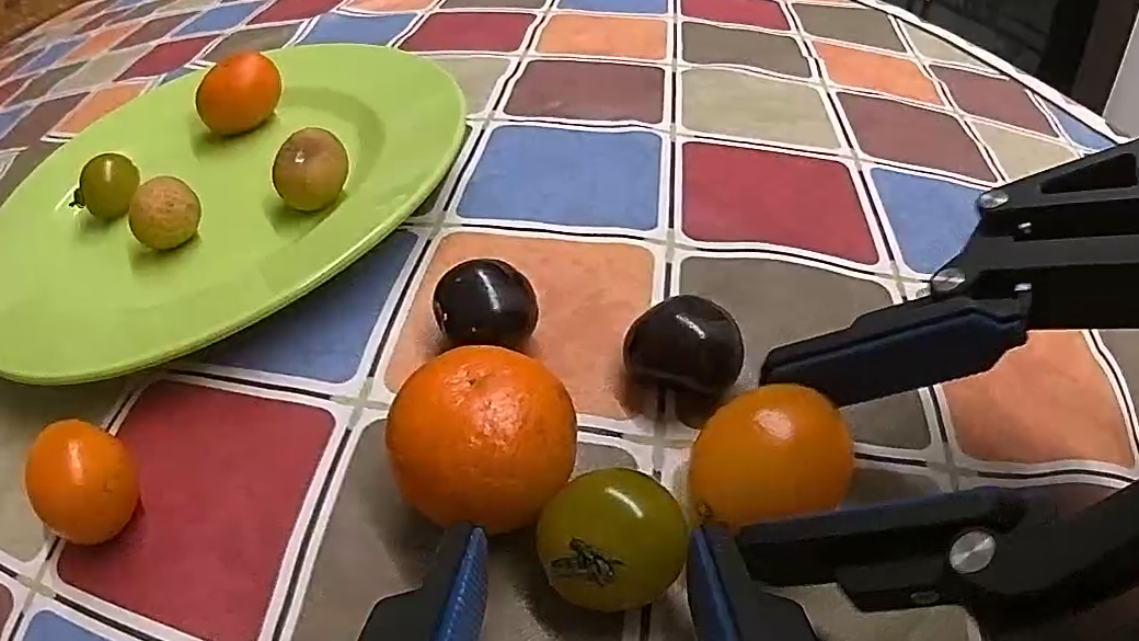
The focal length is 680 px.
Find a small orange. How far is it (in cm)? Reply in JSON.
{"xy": [481, 427], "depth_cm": 12.5}
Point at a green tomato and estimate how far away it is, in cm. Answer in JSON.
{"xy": [614, 536], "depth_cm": 11.8}
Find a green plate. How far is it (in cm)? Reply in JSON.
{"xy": [60, 294], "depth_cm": 18.9}
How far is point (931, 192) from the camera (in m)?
0.241
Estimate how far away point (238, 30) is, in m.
0.384
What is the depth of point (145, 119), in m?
0.262
